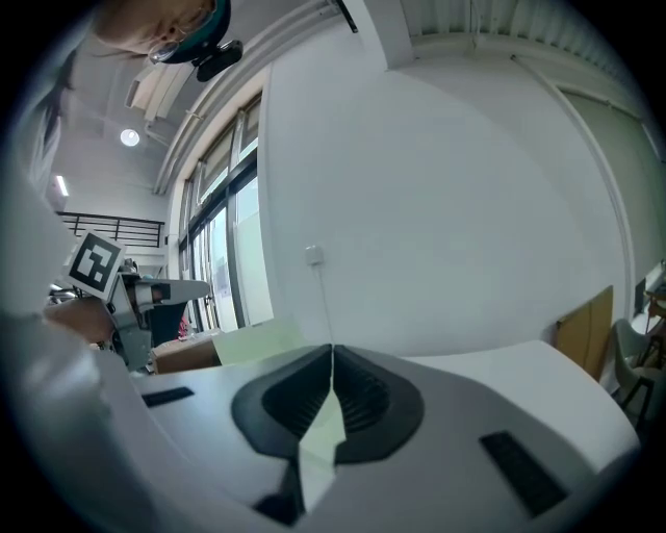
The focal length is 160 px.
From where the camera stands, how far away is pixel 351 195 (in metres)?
0.72

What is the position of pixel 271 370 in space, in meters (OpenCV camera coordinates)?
(-0.034, 0.054, 0.071)

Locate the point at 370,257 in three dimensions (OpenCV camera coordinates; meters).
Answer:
(0.158, -0.044, 0.681)

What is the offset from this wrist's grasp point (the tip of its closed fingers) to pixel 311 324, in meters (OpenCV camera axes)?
(-0.121, 0.255, 0.710)

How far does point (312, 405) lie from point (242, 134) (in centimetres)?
342.6

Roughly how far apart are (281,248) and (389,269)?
635 millimetres

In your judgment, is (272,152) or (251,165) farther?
(251,165)

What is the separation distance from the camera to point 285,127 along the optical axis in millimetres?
960

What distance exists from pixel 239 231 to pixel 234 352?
1745 mm

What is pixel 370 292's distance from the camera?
67.8cm

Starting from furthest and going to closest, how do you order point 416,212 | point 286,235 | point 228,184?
point 228,184 → point 286,235 → point 416,212

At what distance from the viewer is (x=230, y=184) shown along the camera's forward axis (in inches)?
69.28

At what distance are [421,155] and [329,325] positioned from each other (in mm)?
934

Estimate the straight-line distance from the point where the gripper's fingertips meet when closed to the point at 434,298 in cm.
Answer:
60.7

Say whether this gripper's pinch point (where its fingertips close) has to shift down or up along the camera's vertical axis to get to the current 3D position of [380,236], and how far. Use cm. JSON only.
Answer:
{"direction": "up", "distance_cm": 18.8}

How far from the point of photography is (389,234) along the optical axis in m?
0.64

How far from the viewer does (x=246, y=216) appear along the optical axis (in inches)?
66.09

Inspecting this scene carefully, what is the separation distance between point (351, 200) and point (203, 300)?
9.265 feet

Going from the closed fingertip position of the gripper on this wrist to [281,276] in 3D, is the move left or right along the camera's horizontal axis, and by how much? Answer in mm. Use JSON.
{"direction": "left", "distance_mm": 318}

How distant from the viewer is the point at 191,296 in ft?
0.56

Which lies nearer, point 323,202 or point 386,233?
point 386,233

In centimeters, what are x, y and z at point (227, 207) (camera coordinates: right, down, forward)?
(-140.7, -78.4, 173.2)

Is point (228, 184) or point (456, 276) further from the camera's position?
point (228, 184)

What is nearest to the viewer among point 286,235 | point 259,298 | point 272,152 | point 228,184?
point 286,235

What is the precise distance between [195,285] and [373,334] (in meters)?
0.67

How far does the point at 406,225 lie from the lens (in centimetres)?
61.2

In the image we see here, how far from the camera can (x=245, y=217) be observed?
1.69 metres
